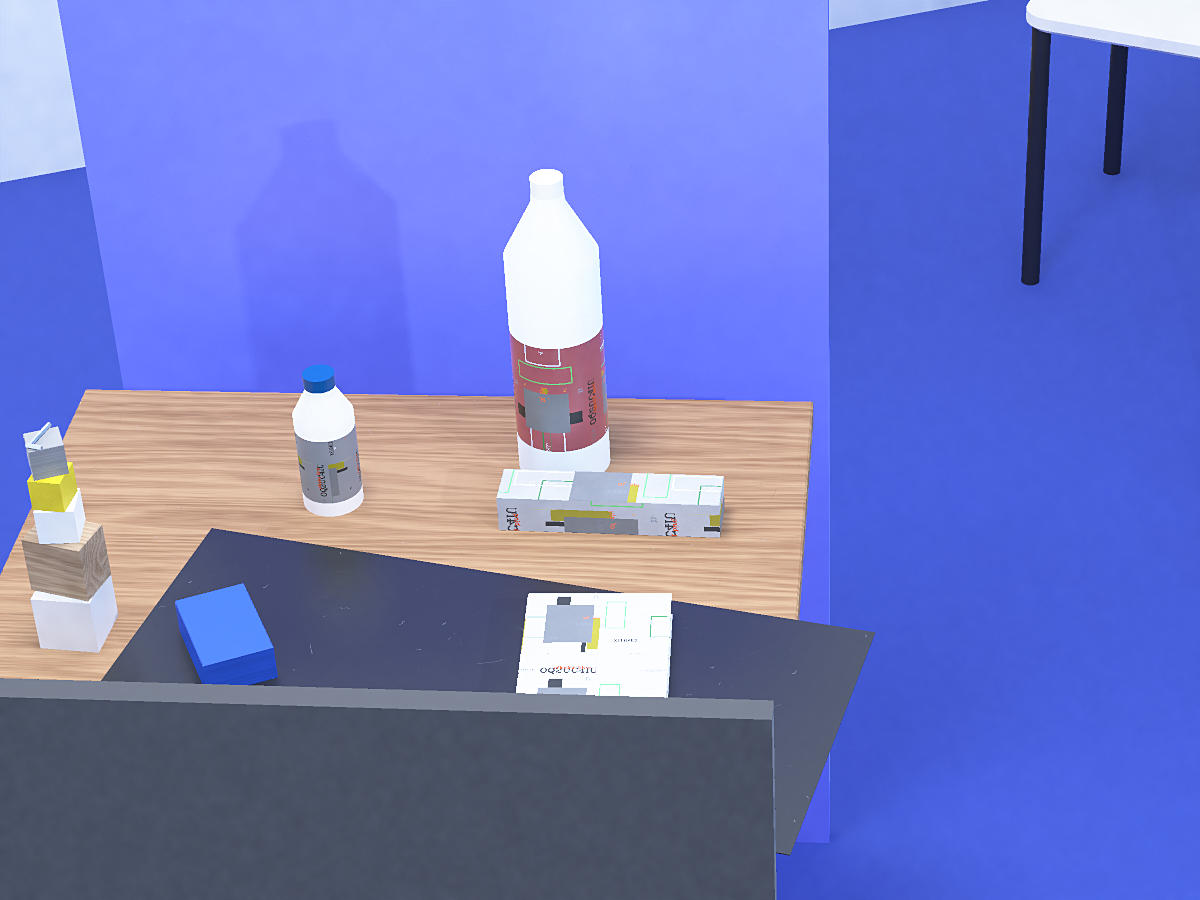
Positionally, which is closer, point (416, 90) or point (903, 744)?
point (416, 90)

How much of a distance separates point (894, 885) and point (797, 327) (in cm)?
72.5

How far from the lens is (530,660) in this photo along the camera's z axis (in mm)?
2402

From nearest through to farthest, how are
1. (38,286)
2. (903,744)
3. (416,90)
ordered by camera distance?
1. (416,90)
2. (903,744)
3. (38,286)

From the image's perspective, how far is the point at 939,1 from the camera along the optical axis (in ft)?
16.753

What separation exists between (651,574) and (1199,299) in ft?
6.369

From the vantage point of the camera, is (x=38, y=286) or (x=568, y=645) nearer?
(x=568, y=645)

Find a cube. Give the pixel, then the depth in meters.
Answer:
[61,523], 2.417 meters

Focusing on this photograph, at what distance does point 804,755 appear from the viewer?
2.320m

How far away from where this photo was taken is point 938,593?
3.670 meters

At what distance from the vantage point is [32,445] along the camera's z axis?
237.9cm

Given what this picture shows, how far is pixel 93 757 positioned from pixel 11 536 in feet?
6.616

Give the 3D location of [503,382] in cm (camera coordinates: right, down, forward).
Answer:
(-10.2, -7.2, 296.2)

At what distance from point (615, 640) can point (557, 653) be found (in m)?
0.052

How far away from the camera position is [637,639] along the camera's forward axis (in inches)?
95.23

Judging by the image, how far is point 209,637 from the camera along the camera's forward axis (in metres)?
2.434

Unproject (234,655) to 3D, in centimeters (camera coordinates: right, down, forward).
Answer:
(-31.6, 17.7, 241.1)

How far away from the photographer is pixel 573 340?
8.436 feet
